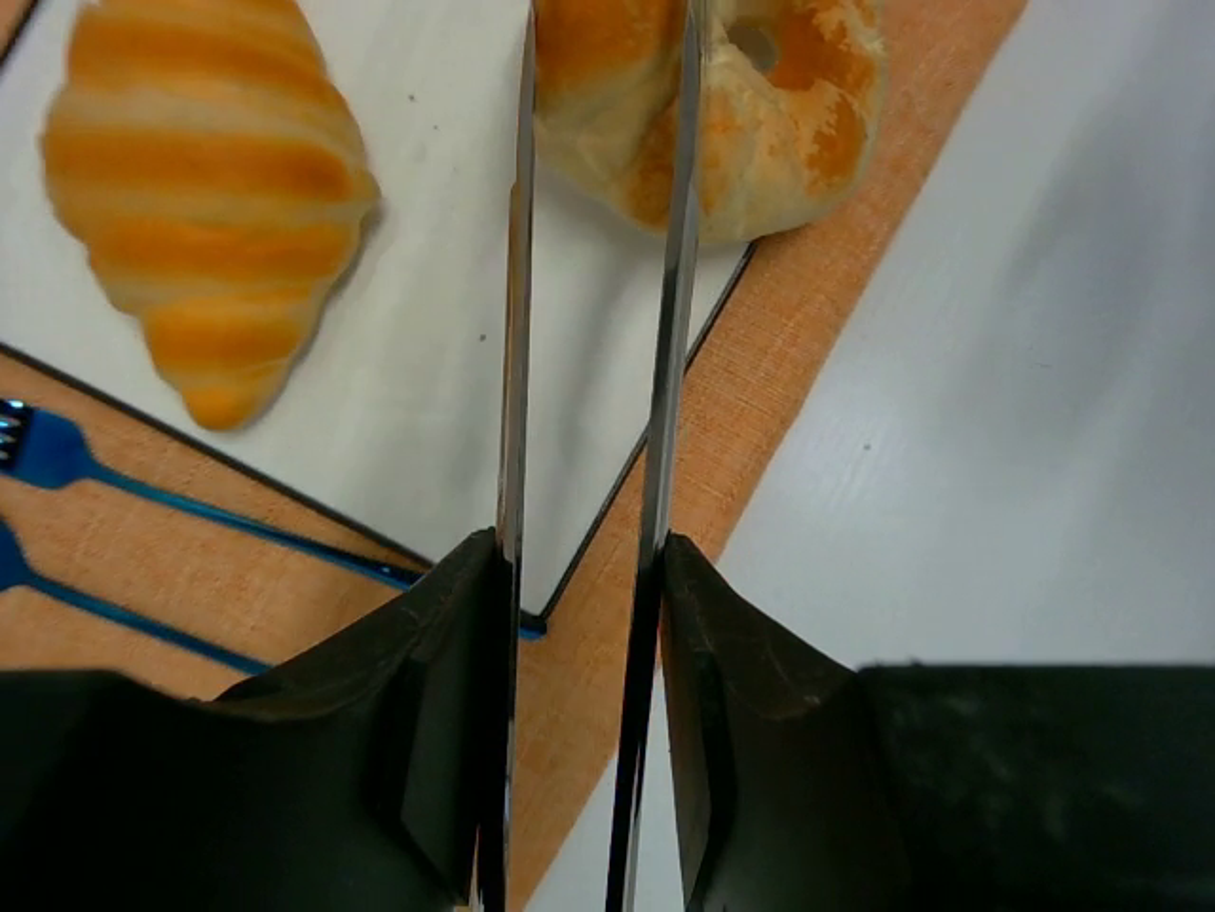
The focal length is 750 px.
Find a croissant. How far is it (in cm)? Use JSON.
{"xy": [213, 185], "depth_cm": 18.5}
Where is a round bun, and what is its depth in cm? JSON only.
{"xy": [790, 118], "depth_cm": 19.5}
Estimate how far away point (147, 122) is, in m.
0.180
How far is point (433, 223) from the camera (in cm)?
23.6
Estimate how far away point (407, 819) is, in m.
0.078
